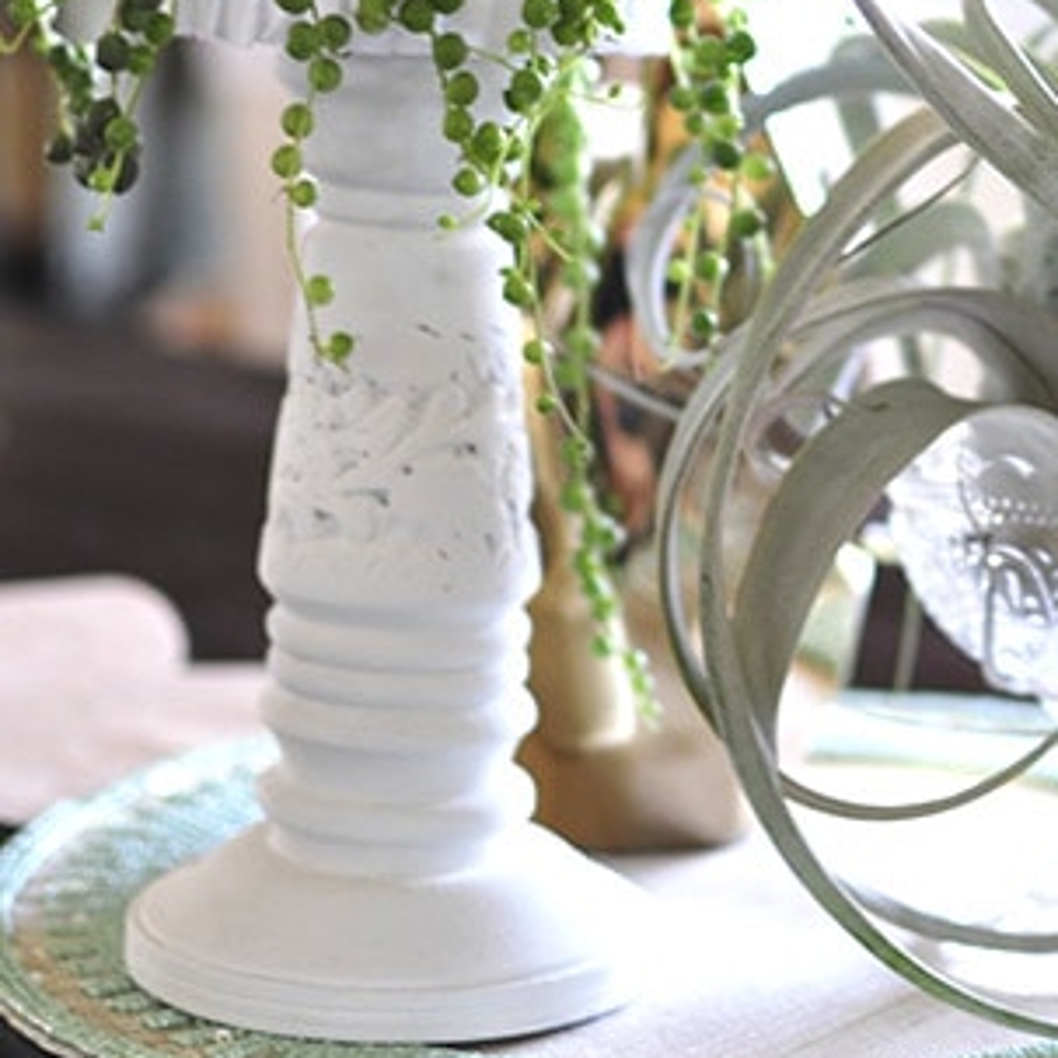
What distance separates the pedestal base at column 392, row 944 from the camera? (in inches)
52.9

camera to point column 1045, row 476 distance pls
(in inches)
53.0

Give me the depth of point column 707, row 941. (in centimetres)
140.2

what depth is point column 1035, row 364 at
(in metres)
1.348

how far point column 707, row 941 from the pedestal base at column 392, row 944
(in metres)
0.099

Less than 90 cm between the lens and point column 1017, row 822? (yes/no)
no

